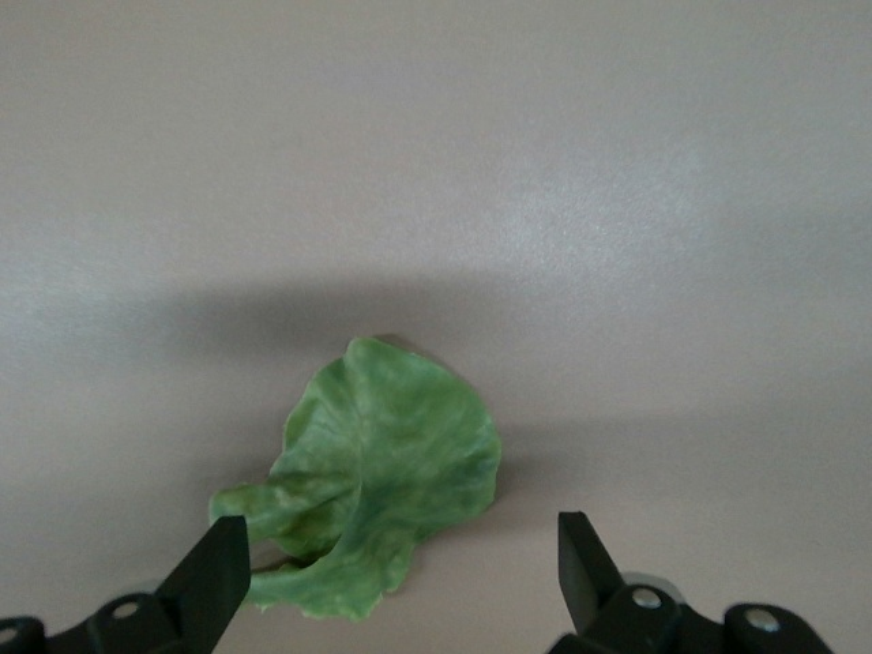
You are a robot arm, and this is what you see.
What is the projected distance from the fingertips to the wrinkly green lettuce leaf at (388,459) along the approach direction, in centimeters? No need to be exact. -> 5
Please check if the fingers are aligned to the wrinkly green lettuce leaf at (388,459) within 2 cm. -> Yes
